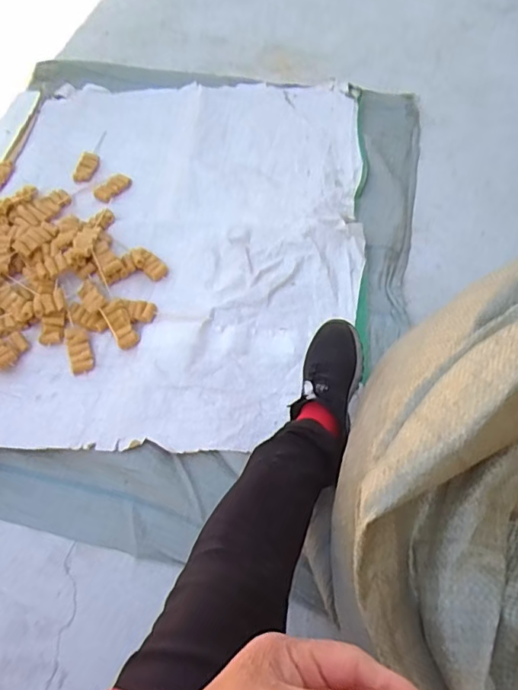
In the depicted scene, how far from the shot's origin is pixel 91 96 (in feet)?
5.019

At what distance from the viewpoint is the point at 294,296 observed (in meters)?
1.032

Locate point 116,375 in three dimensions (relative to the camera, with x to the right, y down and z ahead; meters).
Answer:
(-0.259, 0.055, 0.938)

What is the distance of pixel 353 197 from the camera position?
1212mm

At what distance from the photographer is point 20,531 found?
0.800m

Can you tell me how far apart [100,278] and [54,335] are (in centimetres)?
15.0

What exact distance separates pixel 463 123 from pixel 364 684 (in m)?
1.474

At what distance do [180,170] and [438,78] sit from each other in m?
0.840

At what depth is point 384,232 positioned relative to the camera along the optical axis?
3.654 feet

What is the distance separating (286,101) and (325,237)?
0.600 metres

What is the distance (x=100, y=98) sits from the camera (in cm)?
152.4

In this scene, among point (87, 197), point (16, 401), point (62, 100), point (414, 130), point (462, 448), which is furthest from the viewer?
point (62, 100)

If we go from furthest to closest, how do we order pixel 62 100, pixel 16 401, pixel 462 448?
pixel 62 100 > pixel 16 401 > pixel 462 448

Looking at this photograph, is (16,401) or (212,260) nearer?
(16,401)

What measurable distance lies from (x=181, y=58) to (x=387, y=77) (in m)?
0.658

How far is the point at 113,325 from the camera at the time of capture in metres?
0.978

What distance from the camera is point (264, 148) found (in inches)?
53.24

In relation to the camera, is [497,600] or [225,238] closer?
[497,600]

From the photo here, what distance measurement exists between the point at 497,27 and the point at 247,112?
956mm

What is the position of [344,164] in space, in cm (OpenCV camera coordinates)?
(21.3, -44.8, 128.3)

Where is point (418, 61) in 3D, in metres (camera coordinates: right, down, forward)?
(0.487, -0.866, 1.576)

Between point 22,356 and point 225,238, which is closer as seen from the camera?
point 22,356

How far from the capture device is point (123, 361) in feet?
3.133
